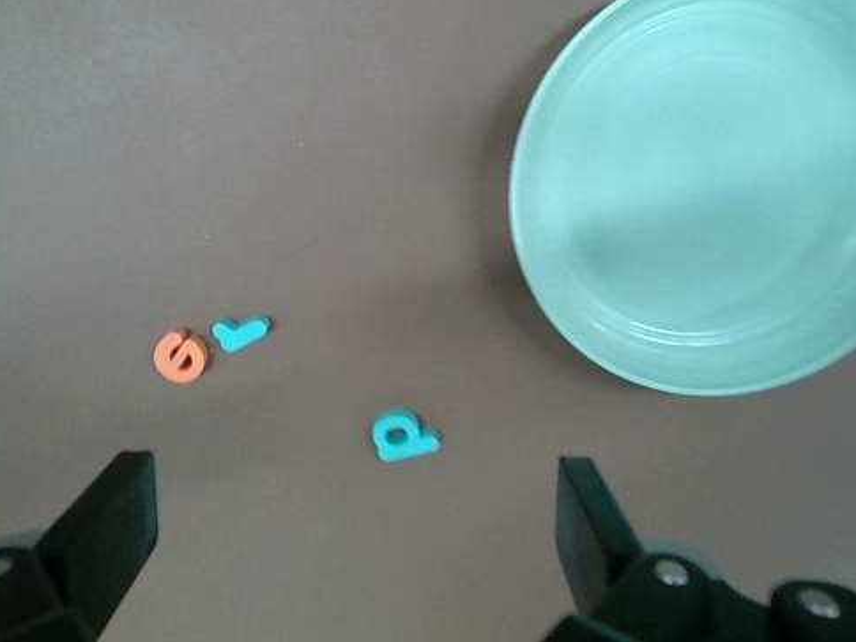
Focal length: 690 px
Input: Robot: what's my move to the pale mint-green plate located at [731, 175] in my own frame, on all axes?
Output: Right: 0.166 metres / up: 0.063 metres / forward: 0.166 metres
